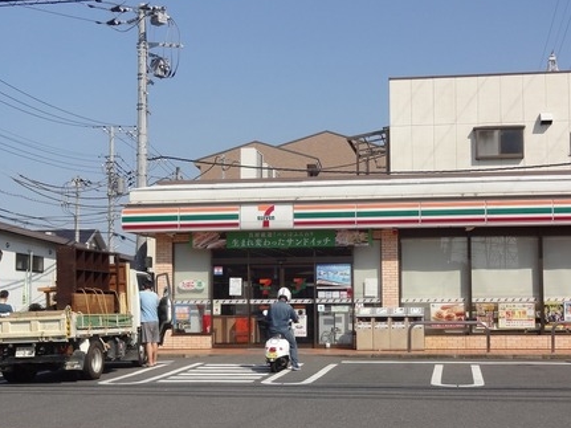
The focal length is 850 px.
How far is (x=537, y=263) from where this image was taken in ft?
73.6

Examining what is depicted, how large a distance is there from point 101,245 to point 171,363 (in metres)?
41.6

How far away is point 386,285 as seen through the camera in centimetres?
2274

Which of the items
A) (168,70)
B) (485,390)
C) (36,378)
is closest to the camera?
(485,390)

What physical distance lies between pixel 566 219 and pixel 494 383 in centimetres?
770

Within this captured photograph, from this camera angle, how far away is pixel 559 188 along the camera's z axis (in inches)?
855

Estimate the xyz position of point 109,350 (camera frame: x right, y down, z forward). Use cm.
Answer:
(-369, 287, 1801)

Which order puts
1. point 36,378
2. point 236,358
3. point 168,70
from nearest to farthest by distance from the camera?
point 36,378 < point 236,358 < point 168,70

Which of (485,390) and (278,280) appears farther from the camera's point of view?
(278,280)

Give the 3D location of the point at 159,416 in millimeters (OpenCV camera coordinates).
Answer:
(-1687, 2719, 11448)

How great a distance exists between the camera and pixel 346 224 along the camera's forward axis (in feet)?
73.2

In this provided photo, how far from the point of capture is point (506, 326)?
22397 mm

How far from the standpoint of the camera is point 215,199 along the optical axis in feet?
76.7

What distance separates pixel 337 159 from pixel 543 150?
29.1 meters

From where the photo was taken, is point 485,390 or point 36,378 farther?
point 36,378

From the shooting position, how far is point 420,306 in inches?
894

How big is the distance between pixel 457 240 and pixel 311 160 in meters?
32.7

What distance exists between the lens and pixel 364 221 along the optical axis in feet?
72.8

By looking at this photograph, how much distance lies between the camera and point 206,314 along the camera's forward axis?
23861 mm

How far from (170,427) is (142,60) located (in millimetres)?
21673

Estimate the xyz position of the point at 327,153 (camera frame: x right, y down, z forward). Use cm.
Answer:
(283, -406, 5711)

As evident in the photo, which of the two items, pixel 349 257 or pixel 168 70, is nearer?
pixel 349 257

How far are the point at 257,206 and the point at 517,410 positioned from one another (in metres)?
12.3
